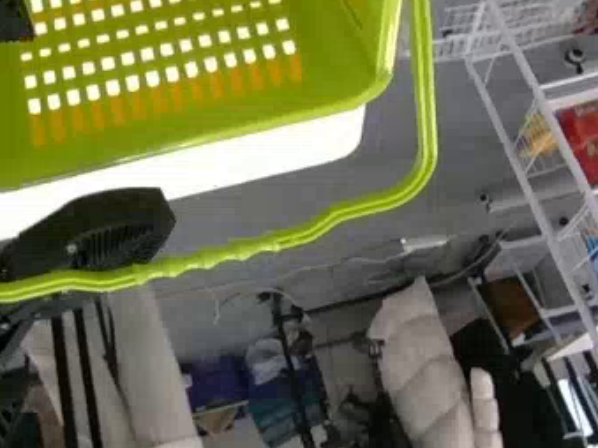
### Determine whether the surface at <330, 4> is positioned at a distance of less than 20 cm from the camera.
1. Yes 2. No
2. No

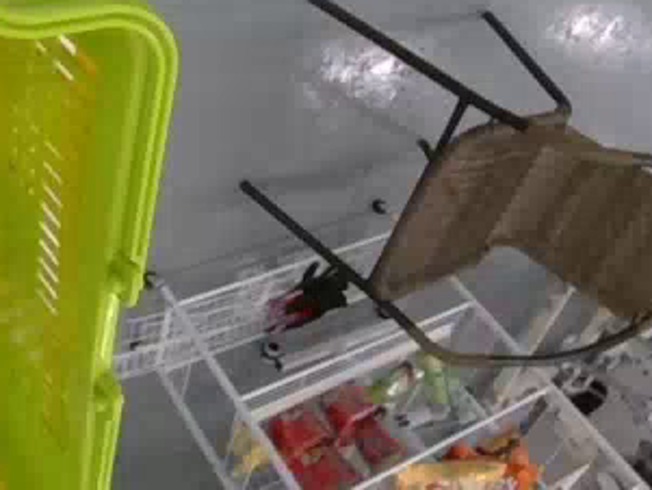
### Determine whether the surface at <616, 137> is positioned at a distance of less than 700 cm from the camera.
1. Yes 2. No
1. Yes

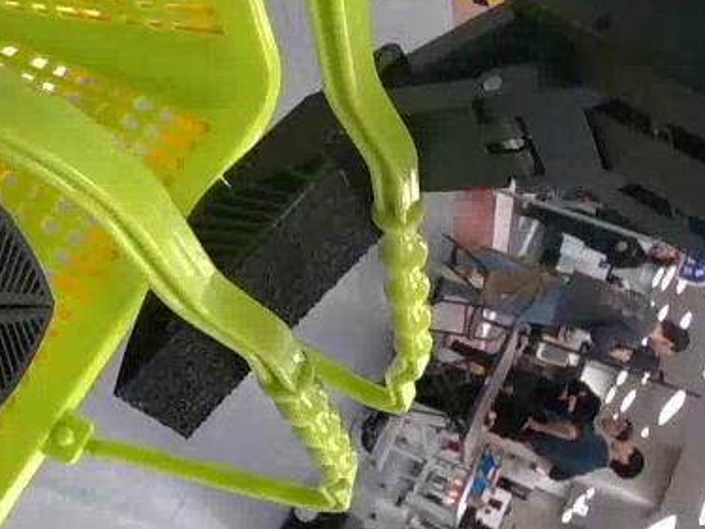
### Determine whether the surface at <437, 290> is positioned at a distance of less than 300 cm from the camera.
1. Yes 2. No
2. No

